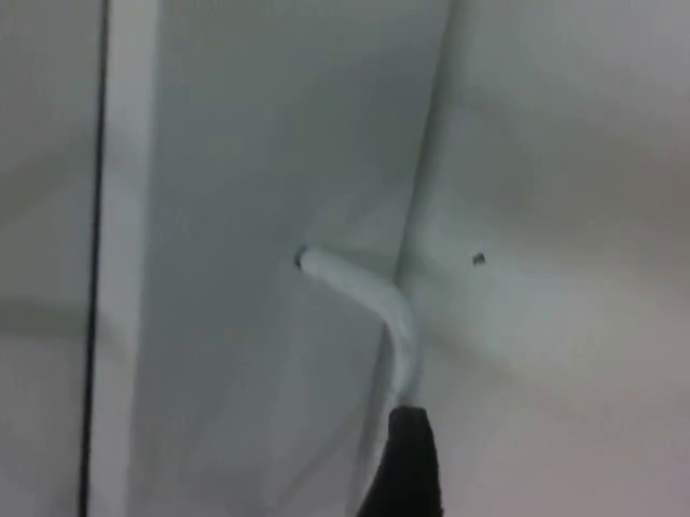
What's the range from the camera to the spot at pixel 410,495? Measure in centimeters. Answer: 8.7 centimeters
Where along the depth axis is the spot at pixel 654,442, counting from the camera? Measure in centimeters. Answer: 14.9 centimeters
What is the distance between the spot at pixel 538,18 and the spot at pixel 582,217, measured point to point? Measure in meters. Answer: 0.047 meters
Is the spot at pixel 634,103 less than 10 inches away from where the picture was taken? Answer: Yes
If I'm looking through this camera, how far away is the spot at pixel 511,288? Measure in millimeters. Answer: 166 millimeters
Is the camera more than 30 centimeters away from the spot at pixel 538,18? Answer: No
